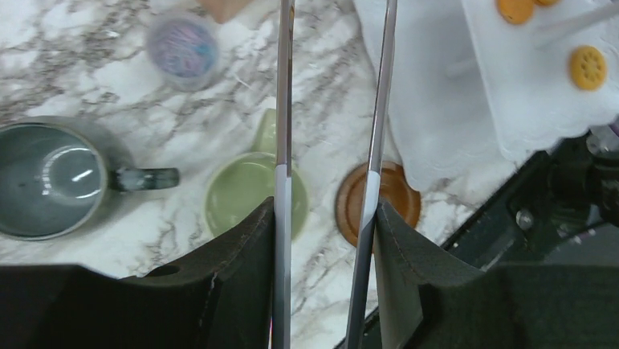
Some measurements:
Gripper needs to go left or right to reach the grey-blue mug at column 69, row 171? Answer: left
Gripper needs to go left or right to reach the round yellow cookie at column 587, row 59? Answer: right
How far does the TCP still need to travel forward to reach the level of the grey-blue mug at column 69, row 171 in mm? Answer: 106
